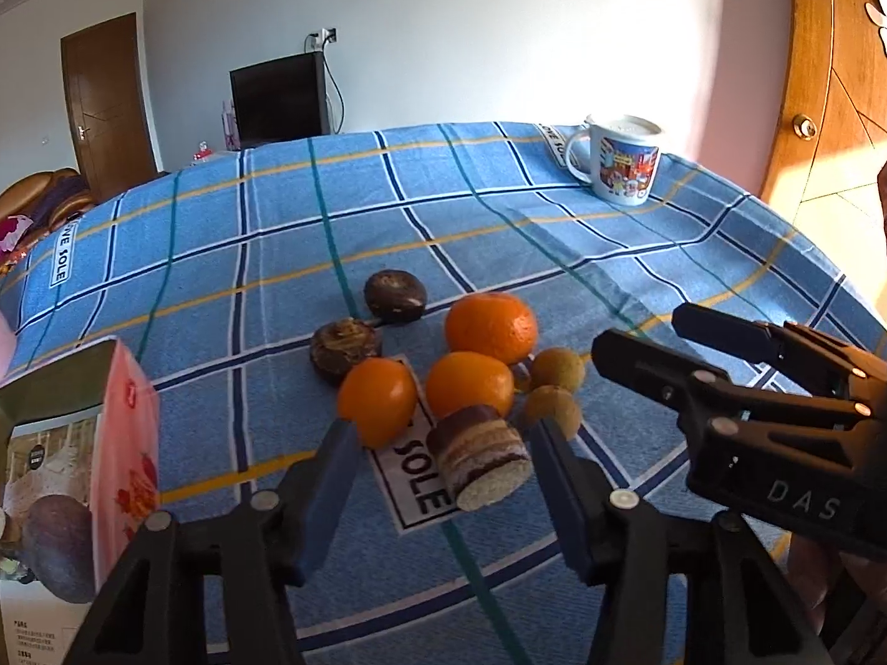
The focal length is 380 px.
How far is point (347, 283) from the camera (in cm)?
26.2
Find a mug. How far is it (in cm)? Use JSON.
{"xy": [624, 154], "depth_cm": 35.6}
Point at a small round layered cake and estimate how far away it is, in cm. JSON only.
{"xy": [482, 458], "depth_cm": 12.8}
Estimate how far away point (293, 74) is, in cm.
126.9
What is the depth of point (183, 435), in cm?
15.9
